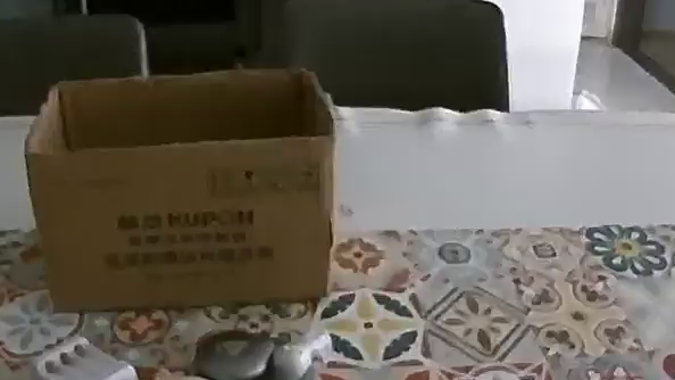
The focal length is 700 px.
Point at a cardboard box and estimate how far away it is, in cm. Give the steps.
Pixel: (173, 191)
Edges: (31, 196), (332, 182)
Apparent span = sqrt((332 - 31)^2 + (196 - 182)^2) = 301 px
Physical span: about 22.3 cm
Depth = focal length * physical span / apparent span = 700 * 22.3 / 301 = 51.9 cm
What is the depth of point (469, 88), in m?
1.057
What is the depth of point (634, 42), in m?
3.554
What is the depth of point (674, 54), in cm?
326.1
